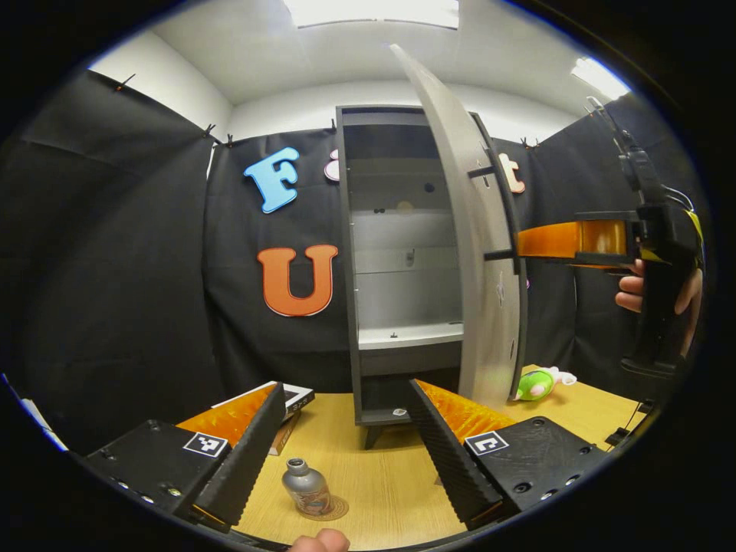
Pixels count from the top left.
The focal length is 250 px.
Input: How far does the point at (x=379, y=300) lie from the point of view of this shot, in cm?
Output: 72.1 cm.
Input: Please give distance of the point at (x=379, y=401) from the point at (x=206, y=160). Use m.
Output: 1.273 m.
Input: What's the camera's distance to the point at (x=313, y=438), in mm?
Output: 525 mm.
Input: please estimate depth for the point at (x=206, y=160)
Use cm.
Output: 84.0 cm.
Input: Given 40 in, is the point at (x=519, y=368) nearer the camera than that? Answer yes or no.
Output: Yes.
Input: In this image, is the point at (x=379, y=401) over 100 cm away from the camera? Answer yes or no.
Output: No.
